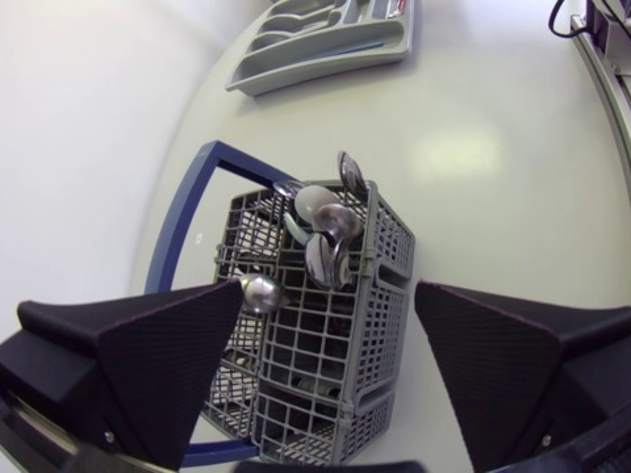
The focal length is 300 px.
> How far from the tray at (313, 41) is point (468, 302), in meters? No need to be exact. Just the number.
0.51
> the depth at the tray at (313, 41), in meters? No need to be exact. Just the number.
0.44
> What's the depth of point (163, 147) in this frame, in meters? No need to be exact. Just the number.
0.70
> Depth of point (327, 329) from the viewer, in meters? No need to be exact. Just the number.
0.19
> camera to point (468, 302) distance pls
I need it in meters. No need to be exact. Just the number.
0.08
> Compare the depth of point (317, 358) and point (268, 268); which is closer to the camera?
point (317, 358)
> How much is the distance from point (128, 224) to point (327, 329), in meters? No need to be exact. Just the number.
0.65
